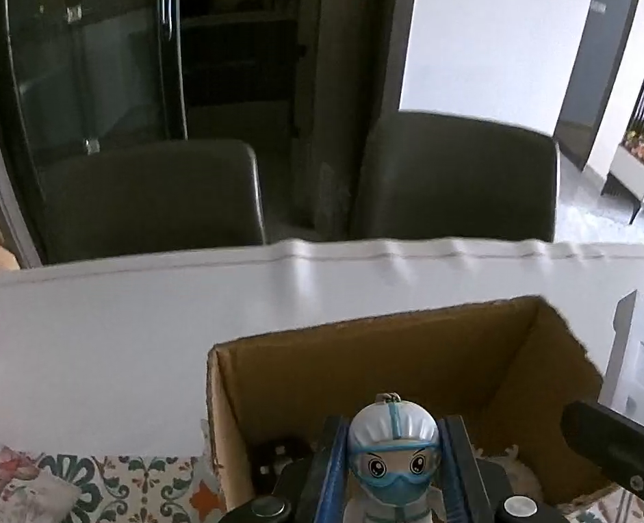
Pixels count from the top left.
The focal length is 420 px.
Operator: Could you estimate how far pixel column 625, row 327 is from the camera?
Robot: Maybe 13.1cm.
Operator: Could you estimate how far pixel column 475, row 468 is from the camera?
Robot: Maybe 8.3cm.
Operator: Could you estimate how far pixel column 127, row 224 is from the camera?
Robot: Maybe 59.2cm.
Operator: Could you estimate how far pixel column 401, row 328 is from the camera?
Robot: Maybe 26.2cm.
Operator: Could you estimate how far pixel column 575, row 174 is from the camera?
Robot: Maybe 263.4cm.
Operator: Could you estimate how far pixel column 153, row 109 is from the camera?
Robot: Maybe 133.5cm.
